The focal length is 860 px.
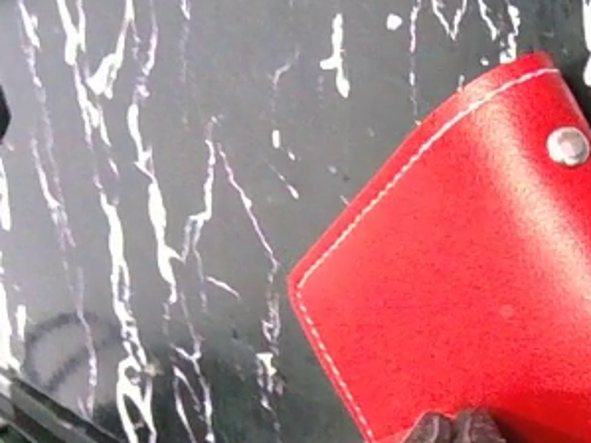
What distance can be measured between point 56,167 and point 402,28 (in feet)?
0.63

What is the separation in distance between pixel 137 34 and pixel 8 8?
0.10 meters

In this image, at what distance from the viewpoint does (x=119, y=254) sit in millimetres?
301

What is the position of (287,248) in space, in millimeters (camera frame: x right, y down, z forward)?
(-1, 7, 217)

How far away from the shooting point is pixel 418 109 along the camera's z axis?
0.17 metres

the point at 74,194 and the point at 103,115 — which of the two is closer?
the point at 103,115

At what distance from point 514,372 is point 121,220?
0.18 meters

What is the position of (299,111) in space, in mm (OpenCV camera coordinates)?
(2, -24, 204)

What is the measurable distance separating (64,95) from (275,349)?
0.13m

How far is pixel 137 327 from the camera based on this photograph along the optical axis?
30.1cm

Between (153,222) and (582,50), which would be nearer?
(582,50)

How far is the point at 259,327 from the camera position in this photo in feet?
0.77

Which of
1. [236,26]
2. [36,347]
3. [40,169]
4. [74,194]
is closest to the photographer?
[236,26]

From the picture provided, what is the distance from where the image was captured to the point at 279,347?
0.23 metres

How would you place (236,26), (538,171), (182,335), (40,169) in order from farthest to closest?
1. (40,169)
2. (182,335)
3. (236,26)
4. (538,171)

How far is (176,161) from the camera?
0.839 feet

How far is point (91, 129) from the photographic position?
0.30 m

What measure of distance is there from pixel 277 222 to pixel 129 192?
0.08 m

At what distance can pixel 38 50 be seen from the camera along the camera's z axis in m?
0.32

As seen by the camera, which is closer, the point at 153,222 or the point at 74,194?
the point at 153,222

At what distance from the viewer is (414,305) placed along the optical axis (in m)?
0.15

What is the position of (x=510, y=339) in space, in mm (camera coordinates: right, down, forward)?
(34, 19, 133)

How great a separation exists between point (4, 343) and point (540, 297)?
0.34 metres
